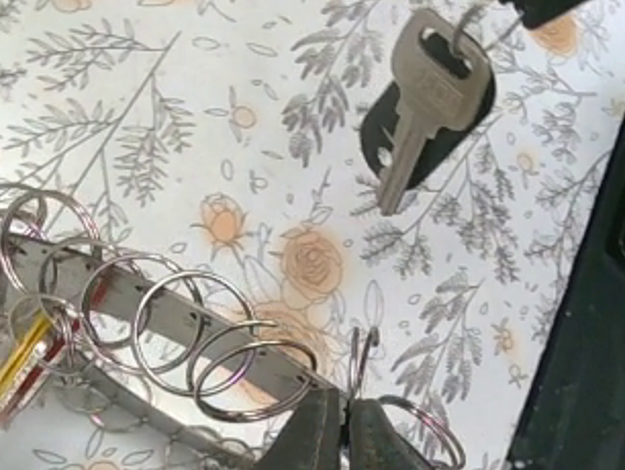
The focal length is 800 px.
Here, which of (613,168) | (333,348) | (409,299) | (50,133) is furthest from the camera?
(613,168)

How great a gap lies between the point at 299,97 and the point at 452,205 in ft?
0.274

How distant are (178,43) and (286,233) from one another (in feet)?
0.282

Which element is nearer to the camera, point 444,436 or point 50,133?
point 50,133

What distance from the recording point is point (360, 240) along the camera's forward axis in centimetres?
33.2

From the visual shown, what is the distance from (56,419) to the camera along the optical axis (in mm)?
252

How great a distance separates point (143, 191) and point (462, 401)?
0.500 ft

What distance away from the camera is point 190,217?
301mm

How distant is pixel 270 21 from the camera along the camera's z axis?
352mm

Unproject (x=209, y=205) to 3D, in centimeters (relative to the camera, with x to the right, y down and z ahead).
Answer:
(-3.8, -1.0, 30.6)

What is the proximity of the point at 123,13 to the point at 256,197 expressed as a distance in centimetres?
8.6

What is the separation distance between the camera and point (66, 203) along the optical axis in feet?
0.895

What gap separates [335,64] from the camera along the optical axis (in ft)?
1.182

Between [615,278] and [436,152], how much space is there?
25.4 cm

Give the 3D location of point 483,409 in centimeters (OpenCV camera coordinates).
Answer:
(7.2, 7.4, 33.0)

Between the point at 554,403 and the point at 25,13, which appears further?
the point at 554,403

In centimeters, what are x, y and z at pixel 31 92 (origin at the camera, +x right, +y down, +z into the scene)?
(-9.8, -4.9, 29.0)

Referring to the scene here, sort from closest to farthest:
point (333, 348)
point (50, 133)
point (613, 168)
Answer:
point (50, 133), point (333, 348), point (613, 168)

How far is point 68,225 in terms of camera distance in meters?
0.278

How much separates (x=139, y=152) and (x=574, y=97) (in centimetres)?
24.6

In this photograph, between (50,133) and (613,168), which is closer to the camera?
(50,133)

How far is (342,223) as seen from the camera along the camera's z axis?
331 mm

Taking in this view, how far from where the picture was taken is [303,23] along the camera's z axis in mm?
360
